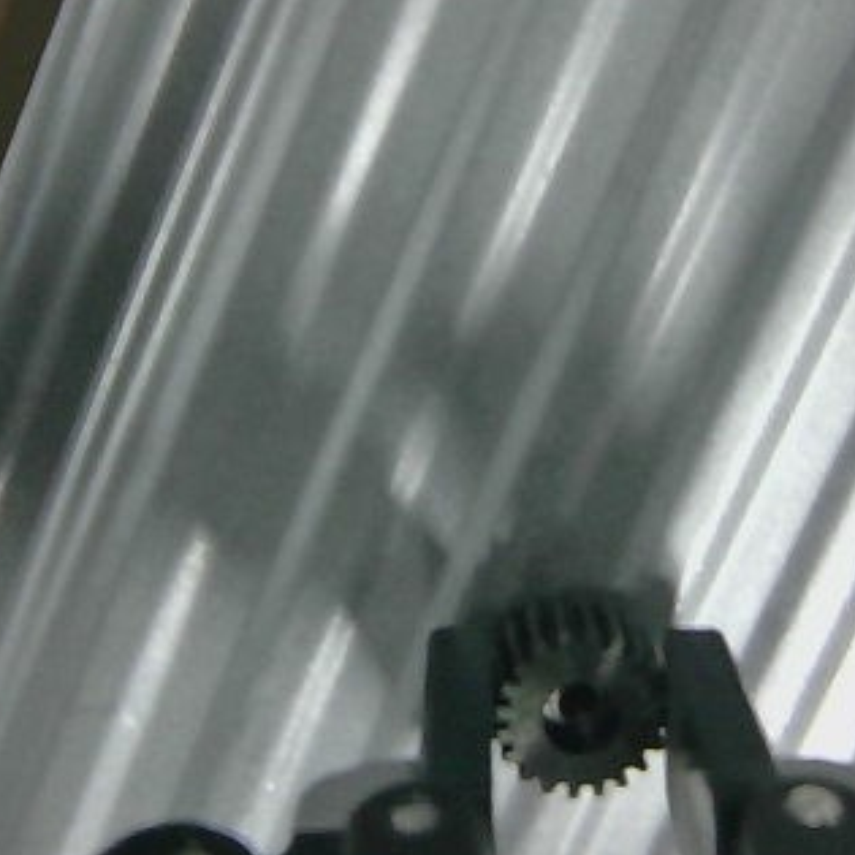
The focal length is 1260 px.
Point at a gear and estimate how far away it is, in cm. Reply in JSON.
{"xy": [582, 688], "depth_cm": 15.3}
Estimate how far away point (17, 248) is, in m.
0.151
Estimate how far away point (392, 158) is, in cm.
15.2
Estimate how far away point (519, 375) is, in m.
0.158
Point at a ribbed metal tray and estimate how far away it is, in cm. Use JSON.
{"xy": [690, 99], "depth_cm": 15.4}
